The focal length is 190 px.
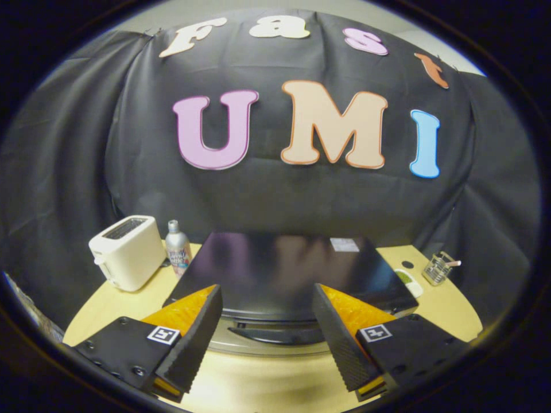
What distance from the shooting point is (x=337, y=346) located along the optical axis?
0.230 ft

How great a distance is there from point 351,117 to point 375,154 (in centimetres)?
16.3

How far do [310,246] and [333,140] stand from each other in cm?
39.6

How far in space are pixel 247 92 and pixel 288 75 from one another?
15.2 cm

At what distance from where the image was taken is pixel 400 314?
0.169 meters

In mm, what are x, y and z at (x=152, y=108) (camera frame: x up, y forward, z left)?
(444, 515, 470)

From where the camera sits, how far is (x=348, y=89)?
46.8 cm

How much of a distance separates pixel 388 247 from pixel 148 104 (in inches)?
47.14

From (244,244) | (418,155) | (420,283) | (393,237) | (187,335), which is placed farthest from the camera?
(393,237)

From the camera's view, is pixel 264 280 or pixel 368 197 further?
pixel 368 197

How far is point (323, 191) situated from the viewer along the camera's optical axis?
600 mm

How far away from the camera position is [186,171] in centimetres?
60.8

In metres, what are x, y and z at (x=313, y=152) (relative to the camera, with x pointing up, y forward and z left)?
(0.192, 0.550, -0.118)

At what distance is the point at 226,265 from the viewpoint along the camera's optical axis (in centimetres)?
26.3

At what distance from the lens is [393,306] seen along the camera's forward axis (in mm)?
175

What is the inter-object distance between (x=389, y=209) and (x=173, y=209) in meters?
0.822

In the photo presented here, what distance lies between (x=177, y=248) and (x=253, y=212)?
0.995ft

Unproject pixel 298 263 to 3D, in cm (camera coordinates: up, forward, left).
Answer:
(-10.1, 28.1, -3.7)

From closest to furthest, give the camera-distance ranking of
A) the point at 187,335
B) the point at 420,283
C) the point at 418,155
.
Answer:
the point at 187,335 < the point at 420,283 < the point at 418,155

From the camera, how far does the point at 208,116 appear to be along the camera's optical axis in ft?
1.759

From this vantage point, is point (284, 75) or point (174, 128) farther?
point (174, 128)

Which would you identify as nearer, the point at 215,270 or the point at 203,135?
the point at 215,270

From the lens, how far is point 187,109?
52.6 cm
